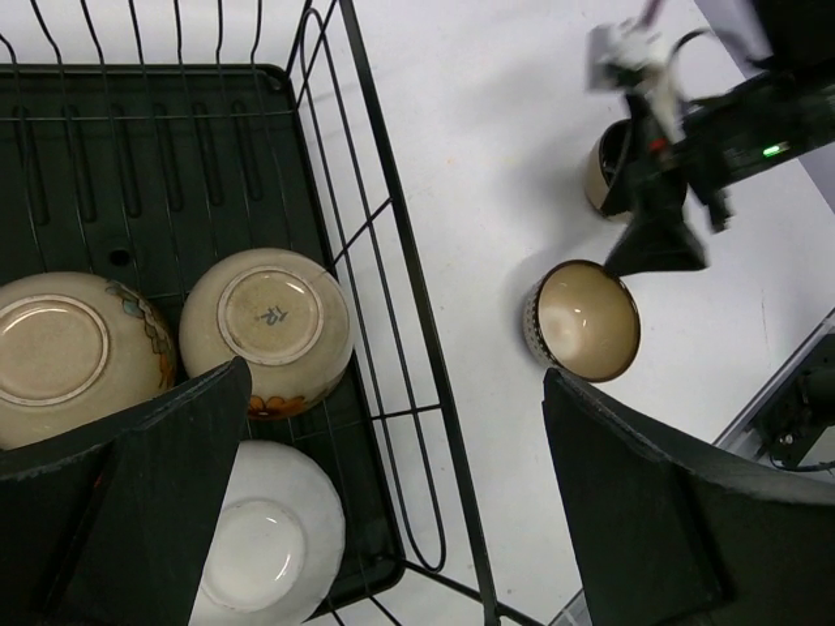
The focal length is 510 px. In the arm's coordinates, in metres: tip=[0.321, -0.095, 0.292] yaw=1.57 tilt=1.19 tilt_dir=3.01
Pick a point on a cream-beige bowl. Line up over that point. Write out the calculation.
Cream-beige bowl: at (268, 307)
Spot straight below the gripper: (300, 429)
Gap right in the image ≈ -0.034 m
Gap up in the image ≈ 0.064 m
Image right, in the arm's axes = (cos(yaw), sin(yaw)) = (cos(1.57), sin(1.57)) = (0.001, 1.000)
Image up, in the arm's axes = (-sin(yaw), cos(yaw)) = (-1.000, 0.001)
Move = gap right * image right + gap up * image up = -0.034 * (0.001, 1.000) + 0.064 * (-1.000, 0.001) = (-0.064, -0.034) m
Goal = tip + move = (0.321, -0.095) + (-0.064, -0.034) = (0.257, -0.129) m
Length of the move = sqrt((-0.064)^2 + (-0.034)^2) = 0.072 m
Lined up already (within 0.02 m)? 0.072 >= 0.02, so no
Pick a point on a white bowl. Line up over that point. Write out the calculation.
White bowl: at (274, 560)
Spot straight below the gripper: (300, 429)
Gap right in the image ≈ -0.018 m
Gap up in the image ≈ -0.073 m
Image right, in the arm's axes = (cos(yaw), sin(yaw)) = (cos(1.57), sin(1.57)) = (0.001, 1.000)
Image up, in the arm's axes = (-sin(yaw), cos(yaw)) = (-1.000, 0.001)
Move = gap right * image right + gap up * image up = -0.018 * (0.001, 1.000) + (-0.073) * (-1.000, 0.001) = (0.073, -0.018) m
Goal = tip + move = (0.321, -0.095) + (0.073, -0.018) = (0.394, -0.113) m
Length of the move = sqrt(0.073^2 + (-0.018)^2) = 0.075 m
Lined up already (within 0.02 m)? 0.075 >= 0.02, so no
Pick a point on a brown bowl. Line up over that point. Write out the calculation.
Brown bowl: at (581, 320)
Spot straight below the gripper: (300, 429)
Gap right in the image ≈ 0.264 m
Gap up in the image ≈ 0.116 m
Image right, in the arm's axes = (cos(yaw), sin(yaw)) = (cos(1.57), sin(1.57)) = (0.001, 1.000)
Image up, in the arm's axes = (-sin(yaw), cos(yaw)) = (-1.000, 0.001)
Move = gap right * image right + gap up * image up = 0.264 * (0.001, 1.000) + 0.116 * (-1.000, 0.001) = (-0.116, 0.264) m
Goal = tip + move = (0.321, -0.095) + (-0.116, 0.264) = (0.205, 0.169) m
Length of the move = sqrt((-0.116)^2 + 0.264^2) = 0.288 m
Lined up already (within 0.02 m)? 0.288 >= 0.02, so no
